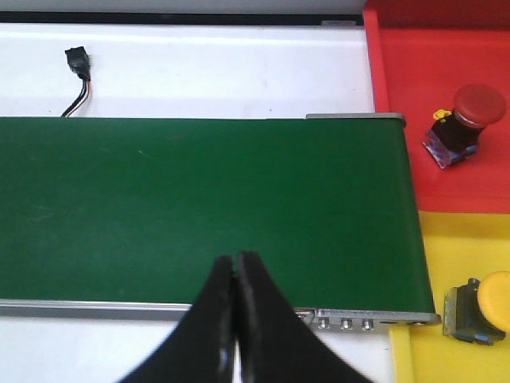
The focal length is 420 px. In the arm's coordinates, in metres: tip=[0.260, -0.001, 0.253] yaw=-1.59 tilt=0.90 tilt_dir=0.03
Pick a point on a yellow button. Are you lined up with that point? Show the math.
Yellow button: at (494, 291)
Spot straight below the gripper: (261, 363)
Error right in the picture ≈ 0.148 m
Error up in the picture ≈ 0.039 m
Picture right, in the arm's axes = (cos(yaw), sin(yaw)) = (cos(-1.59), sin(-1.59)) = (-0.019, -1.000)
Picture up, in the arm's axes = (-sin(yaw), cos(yaw)) = (1.000, -0.019)
Move = error right × picture right + error up × picture up = 0.148 × (-0.019, -1.000) + 0.039 × (1.000, -0.019) = (0.036, -0.149) m
New position = tip + move = (0.260, -0.001) + (0.036, -0.149) = (0.296, -0.150) m
Length of the move = √(0.036² + (-0.149)²) = 0.153 m
Lined up (within 0.02 m)? 0.153 ≥ 0.02, so no
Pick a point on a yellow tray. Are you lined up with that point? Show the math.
Yellow tray: at (467, 245)
Spot straight below the gripper: (261, 363)
Error right in the picture ≈ 0.174 m
Error up in the picture ≈ 0.094 m
Picture right, in the arm's axes = (cos(yaw), sin(yaw)) = (cos(-1.59), sin(-1.59)) = (-0.019, -1.000)
Picture up, in the arm's axes = (-sin(yaw), cos(yaw)) = (1.000, -0.019)
Move = error right × picture right + error up × picture up = 0.174 × (-0.019, -1.000) + 0.094 × (1.000, -0.019) = (0.091, -0.176) m
New position = tip + move = (0.260, -0.001) + (0.091, -0.176) = (0.351, -0.177) m
Length of the move = √(0.091² + (-0.176)²) = 0.198 m
Lined up (within 0.02 m)? 0.198 ≥ 0.02, so no
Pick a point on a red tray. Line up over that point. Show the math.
Red tray: at (433, 44)
Spot straight below the gripper: (261, 363)
Error right in the picture ≈ 0.198 m
Error up in the picture ≈ 0.317 m
Picture right, in the arm's axes = (cos(yaw), sin(yaw)) = (cos(-1.59), sin(-1.59)) = (-0.019, -1.000)
Picture up, in the arm's axes = (-sin(yaw), cos(yaw)) = (1.000, -0.019)
Move = error right × picture right + error up × picture up = 0.198 × (-0.019, -1.000) + 0.317 × (1.000, -0.019) = (0.313, -0.204) m
New position = tip + move = (0.260, -0.001) + (0.313, -0.204) = (0.573, -0.205) m
Length of the move = √(0.313² + (-0.204)²) = 0.374 m
Lined up before moving (within 0.02 m)? 0.374 ≥ 0.02, so no
